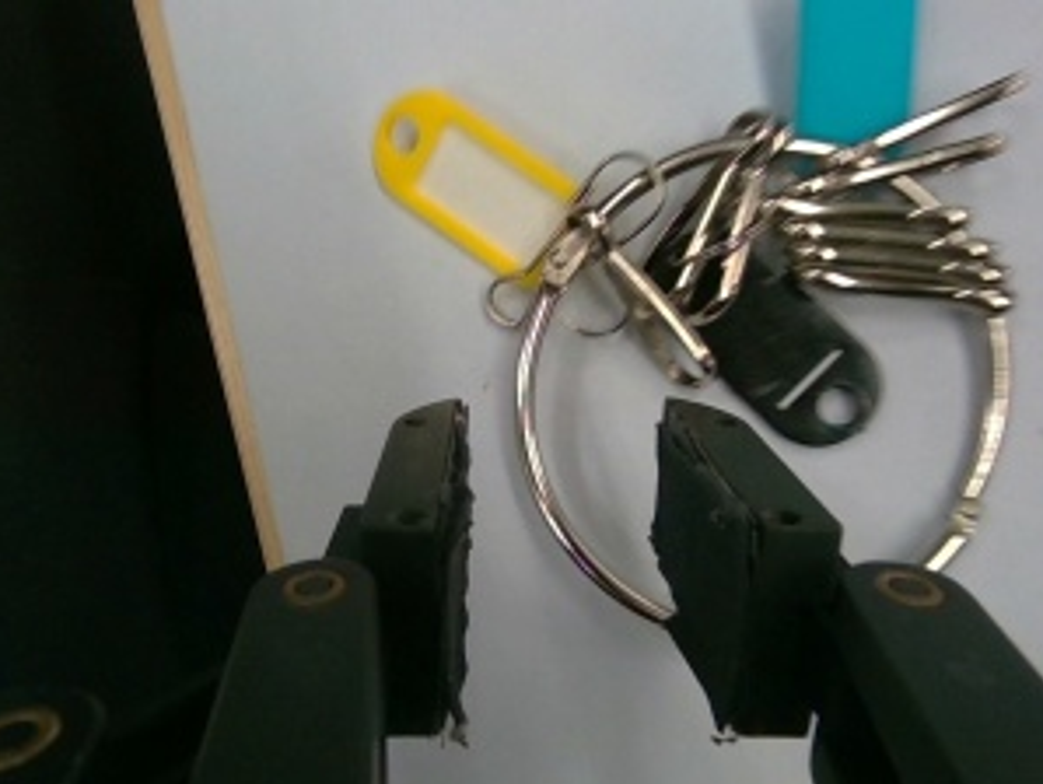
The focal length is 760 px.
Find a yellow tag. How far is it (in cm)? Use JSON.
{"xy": [488, 187], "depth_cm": 15.0}
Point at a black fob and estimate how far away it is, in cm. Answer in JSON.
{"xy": [789, 358], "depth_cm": 13.8}
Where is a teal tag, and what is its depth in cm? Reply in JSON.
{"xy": [859, 61], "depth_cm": 13.5}
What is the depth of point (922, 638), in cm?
6.2
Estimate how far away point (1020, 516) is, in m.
0.135
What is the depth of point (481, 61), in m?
0.153
